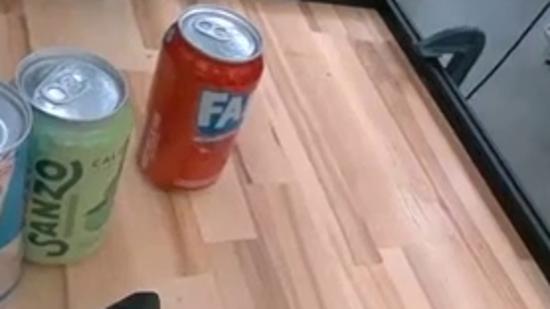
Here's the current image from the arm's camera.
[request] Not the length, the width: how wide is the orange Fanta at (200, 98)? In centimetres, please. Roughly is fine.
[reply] I'd put it at 6 cm.
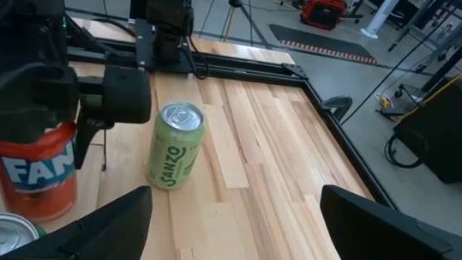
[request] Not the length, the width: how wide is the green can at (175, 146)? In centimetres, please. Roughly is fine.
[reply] I'd put it at 6 cm.
